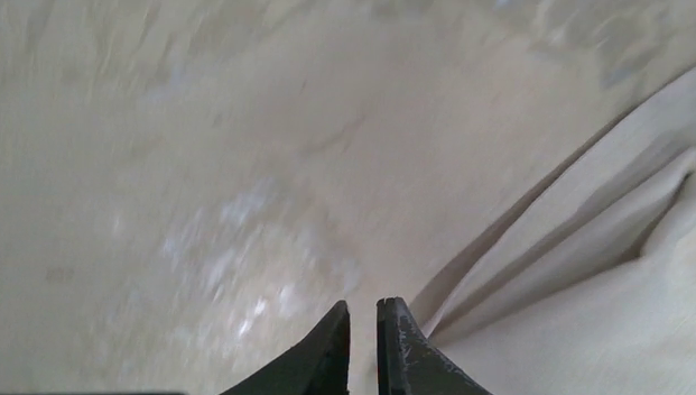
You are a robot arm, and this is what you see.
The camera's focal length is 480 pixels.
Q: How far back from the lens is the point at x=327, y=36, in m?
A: ~0.235 meters
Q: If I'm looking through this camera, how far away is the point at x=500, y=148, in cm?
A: ~24.1 centimeters
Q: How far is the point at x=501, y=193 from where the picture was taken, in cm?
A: ~24.3 centimeters
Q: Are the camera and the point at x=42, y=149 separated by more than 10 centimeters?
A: Yes
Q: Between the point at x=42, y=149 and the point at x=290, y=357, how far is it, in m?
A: ~0.194 meters
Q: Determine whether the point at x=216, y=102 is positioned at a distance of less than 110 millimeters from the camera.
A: No
